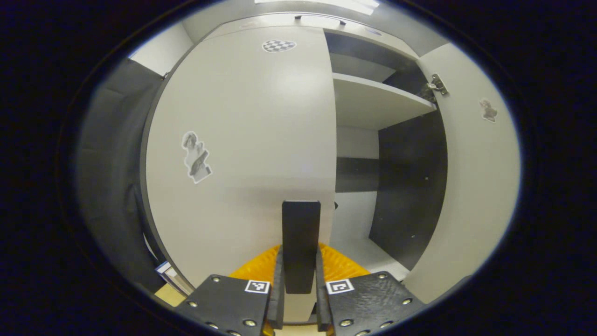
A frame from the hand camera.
I want to know how far the white shelf near [373, 101] is from the camera.
about 22.9 cm

Distance of the spot at [286, 94] relative to the black vertical handle near [301, 224]?
about 13.7 cm

What is the distance between the camera and the spot at [407, 242]?
about 26.6 cm

